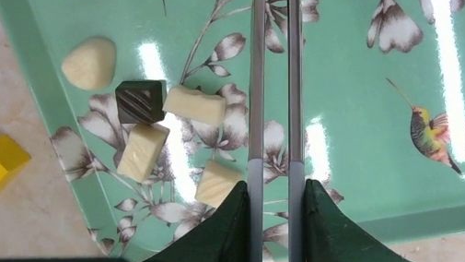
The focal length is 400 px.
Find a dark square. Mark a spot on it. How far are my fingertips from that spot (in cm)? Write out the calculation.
Where the fingertips would meet: pixel (278, 190), depth ≈ 14.9 cm
Dark square: pixel (140, 94), depth ≈ 24.7 cm
Ahead = object depth - fingertip depth = 24.7 - 14.9 = 9.8 cm
Right of the fingertips ≈ -8.5 cm
Down from the fingertips ≈ -4.6 cm
Straight-line distance = √(ahead² + right² + down²) = √(9.8² + (-8.5)² + (-4.6)²) = 13.8 cm
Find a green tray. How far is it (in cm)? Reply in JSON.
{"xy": [457, 45], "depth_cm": 23.8}
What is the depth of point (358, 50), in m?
0.24
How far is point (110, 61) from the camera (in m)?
0.25
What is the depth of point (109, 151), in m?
0.28
